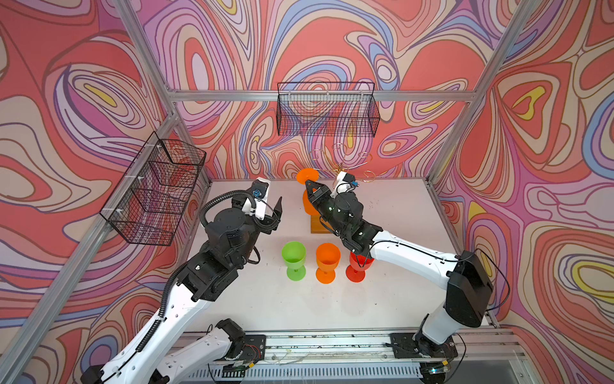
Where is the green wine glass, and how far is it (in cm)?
(295, 253), 83.8 cm
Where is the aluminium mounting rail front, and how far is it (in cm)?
(331, 358), 73.6 cm
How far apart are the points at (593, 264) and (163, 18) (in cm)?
135.9
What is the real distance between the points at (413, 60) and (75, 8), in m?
0.994
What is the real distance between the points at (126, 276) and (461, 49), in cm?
135.0
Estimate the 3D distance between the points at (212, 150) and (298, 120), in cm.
44.5
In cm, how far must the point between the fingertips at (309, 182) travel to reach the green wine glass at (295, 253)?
26.8
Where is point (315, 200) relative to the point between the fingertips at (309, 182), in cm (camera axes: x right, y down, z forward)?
1.9, 5.9, -9.1
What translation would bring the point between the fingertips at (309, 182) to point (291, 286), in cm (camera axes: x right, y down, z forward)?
-6.5, 38.1, 13.5
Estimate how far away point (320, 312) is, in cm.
82.3
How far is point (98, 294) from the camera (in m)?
0.617
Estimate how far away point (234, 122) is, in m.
1.034
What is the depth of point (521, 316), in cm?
74.2
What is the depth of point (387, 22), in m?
0.787
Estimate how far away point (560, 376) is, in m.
0.632
